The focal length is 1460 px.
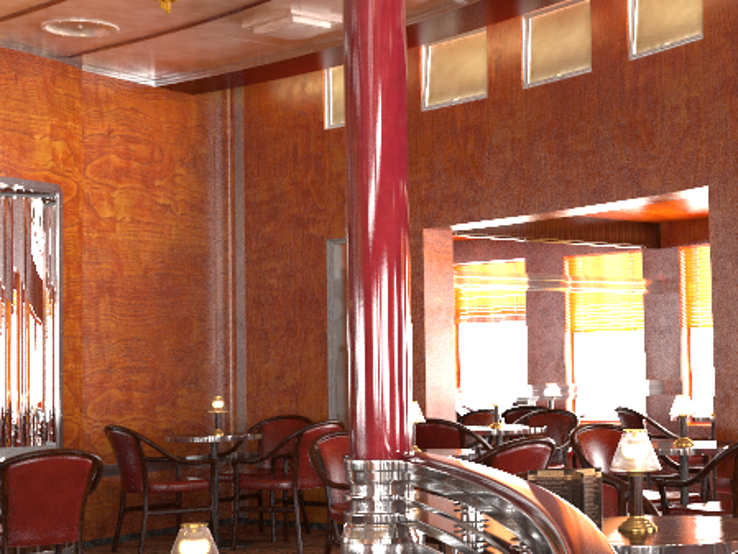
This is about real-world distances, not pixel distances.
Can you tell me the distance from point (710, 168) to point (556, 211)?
139cm

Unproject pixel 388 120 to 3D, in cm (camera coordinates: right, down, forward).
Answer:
(7, -50, 472)

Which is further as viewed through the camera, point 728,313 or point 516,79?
point 516,79

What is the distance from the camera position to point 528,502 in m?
2.92

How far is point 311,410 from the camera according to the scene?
34.5 feet

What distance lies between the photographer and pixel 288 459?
32.1 ft

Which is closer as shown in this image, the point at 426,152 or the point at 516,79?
the point at 516,79

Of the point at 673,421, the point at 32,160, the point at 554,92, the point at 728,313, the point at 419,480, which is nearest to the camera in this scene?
the point at 419,480

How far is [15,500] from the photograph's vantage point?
21.7 ft

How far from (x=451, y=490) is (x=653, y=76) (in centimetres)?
452

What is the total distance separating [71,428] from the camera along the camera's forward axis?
31.8ft

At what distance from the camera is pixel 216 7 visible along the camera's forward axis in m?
8.45

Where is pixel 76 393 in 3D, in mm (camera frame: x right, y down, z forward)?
(-1884, 758, 9752)

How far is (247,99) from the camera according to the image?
36.4 feet

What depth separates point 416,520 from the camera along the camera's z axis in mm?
4406

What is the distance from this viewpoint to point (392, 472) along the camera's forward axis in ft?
15.2

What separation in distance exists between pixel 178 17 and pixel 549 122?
89.5 inches

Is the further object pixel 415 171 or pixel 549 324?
pixel 549 324

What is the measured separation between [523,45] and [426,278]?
172 centimetres

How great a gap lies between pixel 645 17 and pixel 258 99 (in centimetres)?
376

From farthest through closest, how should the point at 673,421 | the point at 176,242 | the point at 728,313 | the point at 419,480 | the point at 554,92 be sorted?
the point at 673,421
the point at 176,242
the point at 554,92
the point at 728,313
the point at 419,480

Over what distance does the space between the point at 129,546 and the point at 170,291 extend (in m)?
1.84

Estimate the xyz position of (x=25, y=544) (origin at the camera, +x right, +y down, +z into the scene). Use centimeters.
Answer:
(-150, 118, 664)
